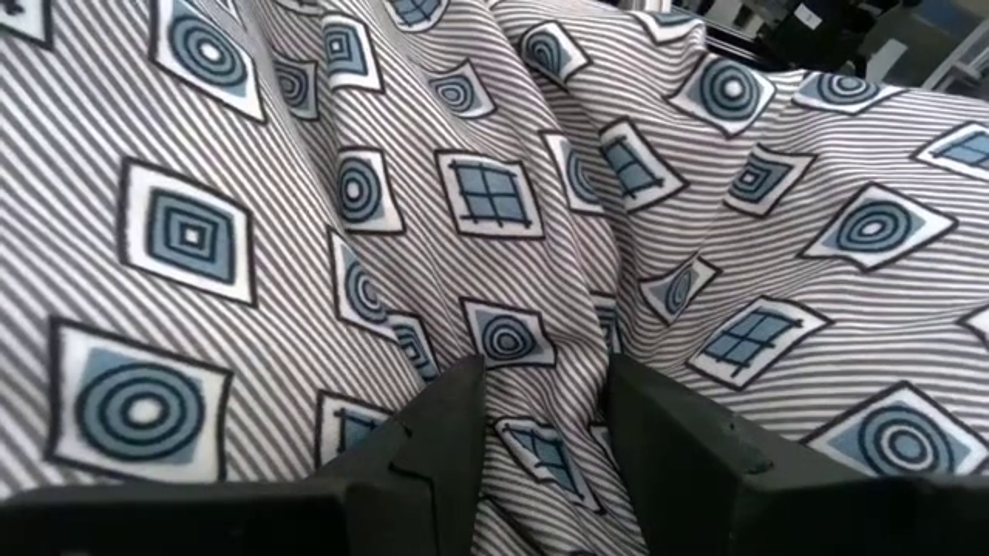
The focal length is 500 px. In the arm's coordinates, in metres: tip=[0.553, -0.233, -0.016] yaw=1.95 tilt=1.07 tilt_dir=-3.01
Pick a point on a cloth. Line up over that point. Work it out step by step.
Cloth: at (543, 348)
Where the gripper would land: (544, 370)
Offset right in the picture ≈ -0.004 m
Offset up in the picture ≈ 0.001 m
Picture right, in the arm's axes = (cos(yaw), sin(yaw)) = (cos(1.95), sin(1.95)) = (-0.370, 0.929)
Picture up, in the arm's axes = (-sin(yaw), cos(yaw)) = (-0.929, -0.370)
Move = offset right × picture right + offset up × picture up = -0.004 × (-0.370, 0.929) + 0.001 × (-0.929, -0.370) = (0.001, -0.004) m
Goal = tip + move = (0.553, -0.233) + (0.001, -0.004) = (0.554, -0.237) m
Length of the move = √(0.001² + (-0.004)²) = 0.004 m
Already lined up (within 0.02 m)? 0.004 < 0.02, so yes
